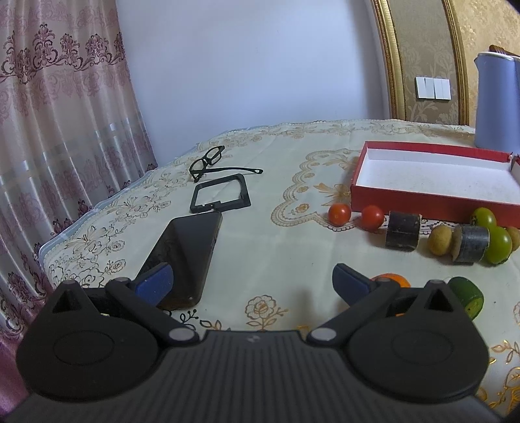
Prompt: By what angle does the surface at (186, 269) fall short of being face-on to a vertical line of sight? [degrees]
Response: 4

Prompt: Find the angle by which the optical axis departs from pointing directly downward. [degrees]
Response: 60

